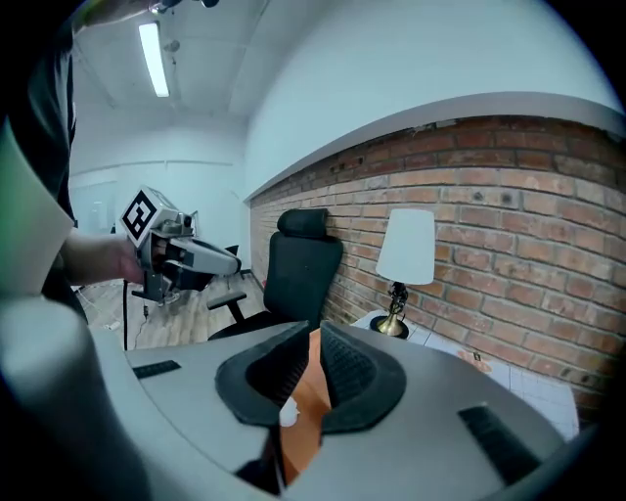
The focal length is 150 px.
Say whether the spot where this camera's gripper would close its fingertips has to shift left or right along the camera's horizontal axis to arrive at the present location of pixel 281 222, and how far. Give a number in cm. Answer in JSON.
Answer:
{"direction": "left", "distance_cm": 19.8}

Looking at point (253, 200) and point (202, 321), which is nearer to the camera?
point (202, 321)

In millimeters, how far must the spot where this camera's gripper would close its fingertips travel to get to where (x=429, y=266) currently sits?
354

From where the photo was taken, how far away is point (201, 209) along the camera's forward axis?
7.388 ft

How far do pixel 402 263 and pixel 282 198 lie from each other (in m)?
1.261

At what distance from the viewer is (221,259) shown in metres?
0.190

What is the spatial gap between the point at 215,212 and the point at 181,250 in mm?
2847

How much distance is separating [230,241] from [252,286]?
101.3cm

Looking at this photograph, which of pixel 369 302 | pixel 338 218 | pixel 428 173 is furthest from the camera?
pixel 338 218

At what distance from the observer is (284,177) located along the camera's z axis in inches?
44.70

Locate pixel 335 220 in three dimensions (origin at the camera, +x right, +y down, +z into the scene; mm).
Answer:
(119, -150, 768)

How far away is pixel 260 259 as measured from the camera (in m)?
2.147

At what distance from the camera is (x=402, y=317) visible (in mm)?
483

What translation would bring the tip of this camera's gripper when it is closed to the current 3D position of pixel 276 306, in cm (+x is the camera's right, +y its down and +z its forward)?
(-23.3, 32.1, 79.2)

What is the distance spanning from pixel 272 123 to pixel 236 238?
7.005 ft

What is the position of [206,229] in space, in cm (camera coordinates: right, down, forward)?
(-197.3, -36.0, 236.7)

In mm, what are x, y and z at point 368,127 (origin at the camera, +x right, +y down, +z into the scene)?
(192, -426, 414)

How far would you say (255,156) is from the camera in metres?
1.648

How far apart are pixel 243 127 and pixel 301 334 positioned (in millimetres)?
3588

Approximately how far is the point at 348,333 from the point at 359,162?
0.715 m

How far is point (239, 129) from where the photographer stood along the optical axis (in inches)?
88.67

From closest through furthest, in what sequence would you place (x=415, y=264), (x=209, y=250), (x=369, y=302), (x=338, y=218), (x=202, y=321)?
1. (x=209, y=250)
2. (x=415, y=264)
3. (x=369, y=302)
4. (x=338, y=218)
5. (x=202, y=321)

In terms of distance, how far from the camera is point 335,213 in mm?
773

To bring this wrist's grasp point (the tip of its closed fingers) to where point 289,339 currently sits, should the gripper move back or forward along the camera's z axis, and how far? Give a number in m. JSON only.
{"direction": "back", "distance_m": 0.023}

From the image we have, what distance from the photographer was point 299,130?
29.52 inches

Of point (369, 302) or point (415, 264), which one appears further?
point (369, 302)
